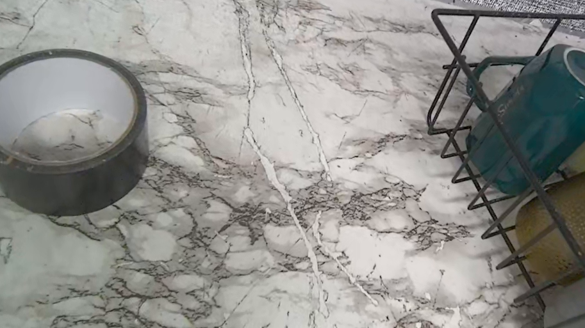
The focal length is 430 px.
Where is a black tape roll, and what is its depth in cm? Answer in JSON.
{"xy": [58, 105], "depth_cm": 31.0}
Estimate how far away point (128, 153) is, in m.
0.271
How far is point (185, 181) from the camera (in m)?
0.319
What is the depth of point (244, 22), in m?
0.433
